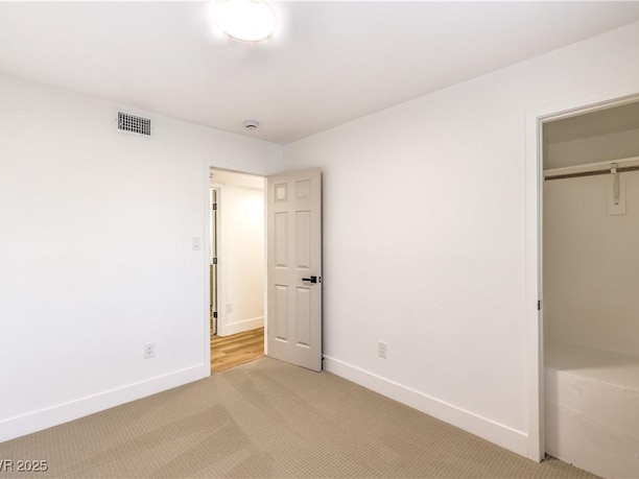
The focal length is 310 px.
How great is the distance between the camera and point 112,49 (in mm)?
1790

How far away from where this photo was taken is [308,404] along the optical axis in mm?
2501

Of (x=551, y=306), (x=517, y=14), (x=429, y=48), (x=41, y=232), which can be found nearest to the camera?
(x=517, y=14)

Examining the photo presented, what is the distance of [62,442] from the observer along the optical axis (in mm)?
2014

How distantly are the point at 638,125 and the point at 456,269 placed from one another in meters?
1.80

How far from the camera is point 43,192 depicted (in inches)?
85.6

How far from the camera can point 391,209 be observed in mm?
2635

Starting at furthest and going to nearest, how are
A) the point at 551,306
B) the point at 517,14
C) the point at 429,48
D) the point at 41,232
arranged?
1. the point at 551,306
2. the point at 41,232
3. the point at 429,48
4. the point at 517,14

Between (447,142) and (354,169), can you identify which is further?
(354,169)

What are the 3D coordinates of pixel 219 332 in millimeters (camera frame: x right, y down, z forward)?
(-1390, 1296, 4377)

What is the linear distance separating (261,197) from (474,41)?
3.59m

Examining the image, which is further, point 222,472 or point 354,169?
point 354,169

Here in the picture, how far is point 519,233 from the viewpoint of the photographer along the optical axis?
6.39ft

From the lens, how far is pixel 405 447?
1.99 m

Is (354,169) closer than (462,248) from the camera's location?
No

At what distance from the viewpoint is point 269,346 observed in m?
3.56

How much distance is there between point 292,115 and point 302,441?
2517mm

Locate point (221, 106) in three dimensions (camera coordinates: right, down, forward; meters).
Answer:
(-0.80, -1.09, 2.58)

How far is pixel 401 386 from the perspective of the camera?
101 inches

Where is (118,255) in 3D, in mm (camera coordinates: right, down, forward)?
(-1601, 125, 2497)

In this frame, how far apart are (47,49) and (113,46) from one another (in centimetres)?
39

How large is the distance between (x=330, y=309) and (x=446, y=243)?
1368mm

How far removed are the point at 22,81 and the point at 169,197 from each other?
117 cm
